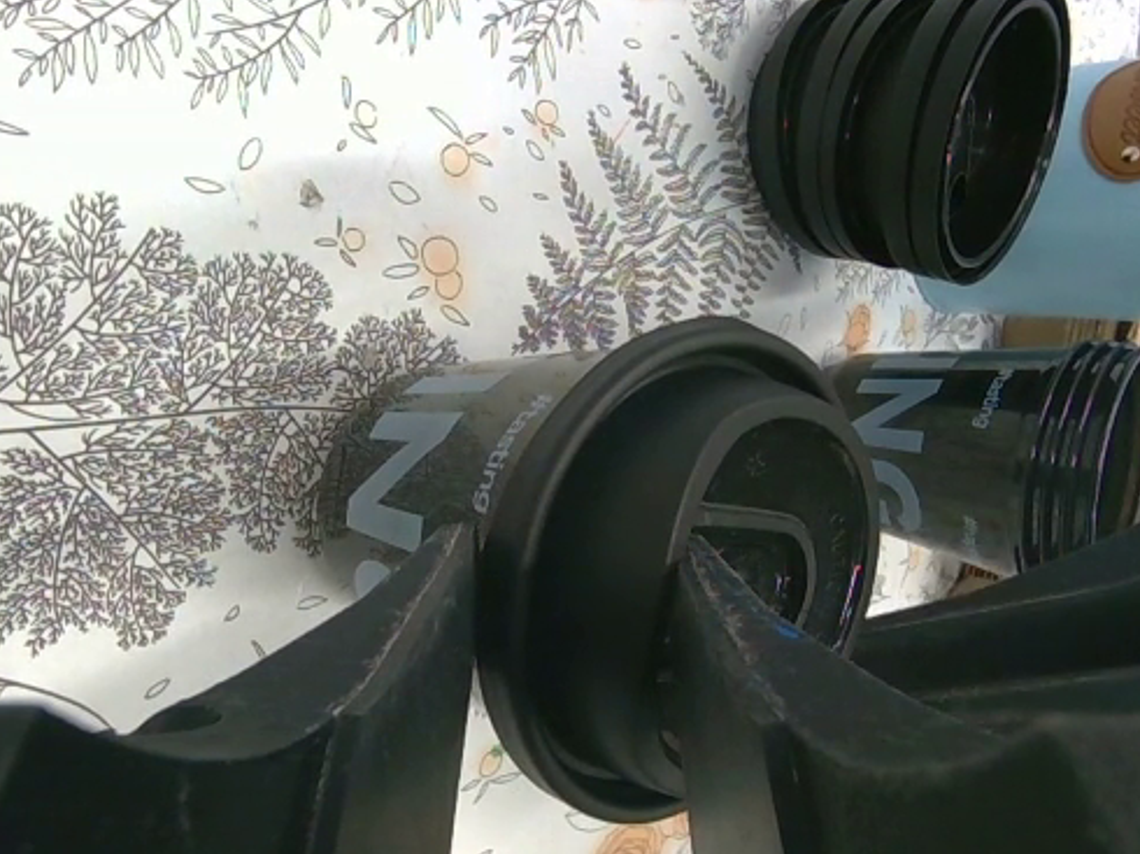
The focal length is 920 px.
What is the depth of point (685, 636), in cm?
11.9
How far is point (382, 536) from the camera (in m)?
0.194
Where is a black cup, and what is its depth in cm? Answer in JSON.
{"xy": [585, 459], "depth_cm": 14.1}
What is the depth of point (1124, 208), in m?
0.332
